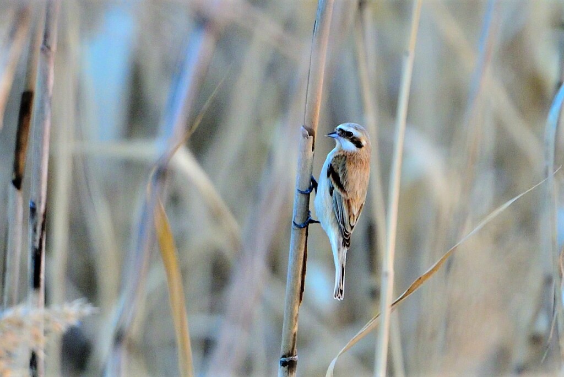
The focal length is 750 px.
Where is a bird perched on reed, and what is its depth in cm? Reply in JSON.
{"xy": [343, 192], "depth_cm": 41.8}
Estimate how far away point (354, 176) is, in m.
0.425
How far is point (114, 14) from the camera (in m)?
0.516
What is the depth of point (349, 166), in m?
0.423
